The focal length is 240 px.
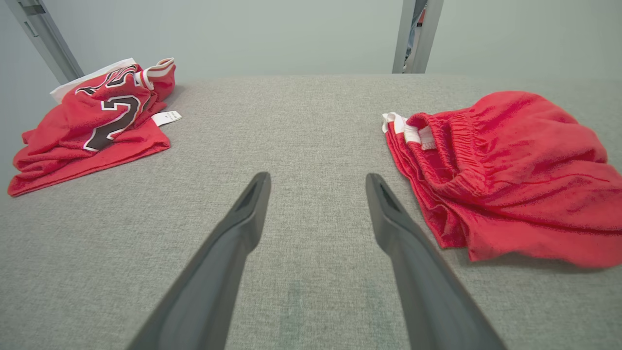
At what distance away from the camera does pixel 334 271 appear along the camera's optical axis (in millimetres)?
157

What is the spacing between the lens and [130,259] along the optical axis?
170 mm

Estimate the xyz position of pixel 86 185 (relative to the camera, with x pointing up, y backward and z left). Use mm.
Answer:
(-18, -226, 221)

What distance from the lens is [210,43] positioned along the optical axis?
653 millimetres

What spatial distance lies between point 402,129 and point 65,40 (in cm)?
96.2

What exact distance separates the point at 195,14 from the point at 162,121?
474 millimetres

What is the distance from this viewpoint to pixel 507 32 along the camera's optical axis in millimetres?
606

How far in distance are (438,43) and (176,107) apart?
0.664m

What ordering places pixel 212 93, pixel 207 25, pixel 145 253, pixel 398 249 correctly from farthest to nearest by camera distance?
pixel 207 25 > pixel 212 93 > pixel 145 253 > pixel 398 249

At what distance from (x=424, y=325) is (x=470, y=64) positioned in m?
0.816

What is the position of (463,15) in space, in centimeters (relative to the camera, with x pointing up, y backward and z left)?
(38.9, -58.7, -39.1)

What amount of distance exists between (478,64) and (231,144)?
0.748m

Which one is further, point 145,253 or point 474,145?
point 474,145

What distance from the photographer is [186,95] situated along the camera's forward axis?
14.60 inches

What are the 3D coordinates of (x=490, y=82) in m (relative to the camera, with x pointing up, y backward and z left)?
(0.131, -0.359, -0.279)

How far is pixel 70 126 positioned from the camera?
246mm

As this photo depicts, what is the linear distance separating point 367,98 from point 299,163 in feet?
0.504

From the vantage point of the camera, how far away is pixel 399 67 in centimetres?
68.2

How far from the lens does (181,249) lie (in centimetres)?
17.3

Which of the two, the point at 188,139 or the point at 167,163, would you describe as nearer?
the point at 167,163

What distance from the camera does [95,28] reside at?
2.059 ft

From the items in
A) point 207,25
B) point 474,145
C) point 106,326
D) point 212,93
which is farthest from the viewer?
point 207,25

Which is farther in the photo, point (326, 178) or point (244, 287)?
point (326, 178)
